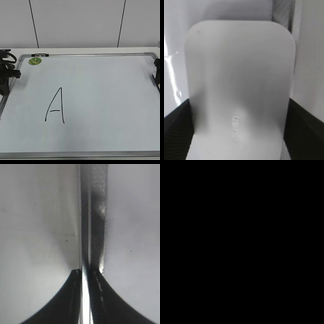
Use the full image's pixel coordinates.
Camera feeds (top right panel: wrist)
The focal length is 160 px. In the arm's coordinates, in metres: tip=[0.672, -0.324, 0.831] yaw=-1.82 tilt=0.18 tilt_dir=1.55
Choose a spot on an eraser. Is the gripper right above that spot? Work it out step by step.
Eraser: at (240, 86)
Spot straight below the gripper: (237, 108)
Error right in the image ~ 0.003 m
Error up in the image ~ 0.025 m
Image right, in the arm's axes = (cos(yaw), sin(yaw)) = (cos(-1.82), sin(-1.82)) = (-0.247, -0.969)
Image up, in the arm's axes = (-sin(yaw), cos(yaw)) = (0.969, -0.247)
Move = error right * image right + error up * image up = 0.003 * (-0.247, -0.969) + 0.025 * (0.969, -0.247) = (0.023, -0.009) m
Target = tip + move = (0.672, -0.324) + (0.023, -0.009) = (0.695, -0.333) m
Distance to move = sqrt(0.023**2 + (-0.009)**2) = 0.025 m
Lined up (within 0.02 m)? 0.025 >= 0.02, so no
